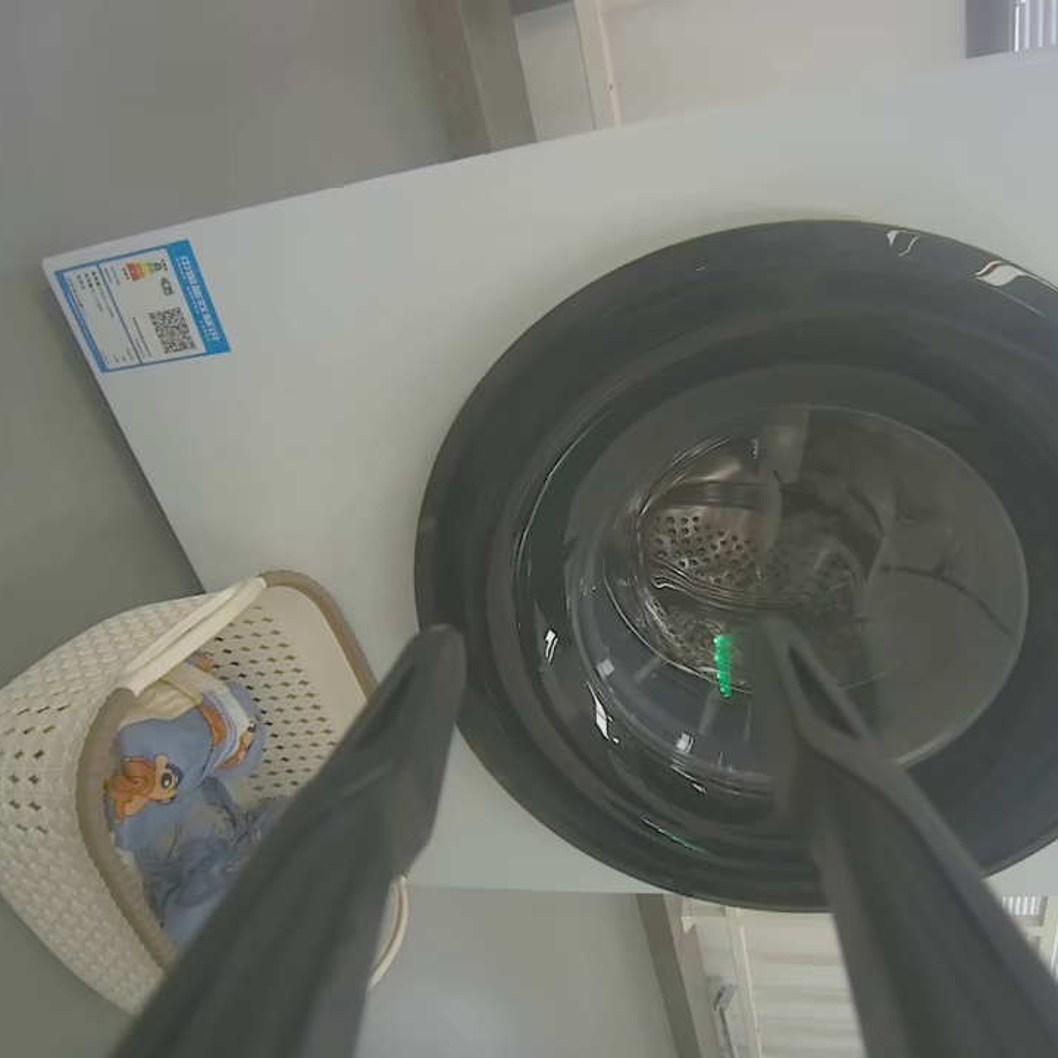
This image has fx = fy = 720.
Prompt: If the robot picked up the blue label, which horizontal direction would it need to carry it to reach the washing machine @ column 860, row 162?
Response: right

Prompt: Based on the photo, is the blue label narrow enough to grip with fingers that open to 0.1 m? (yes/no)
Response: yes

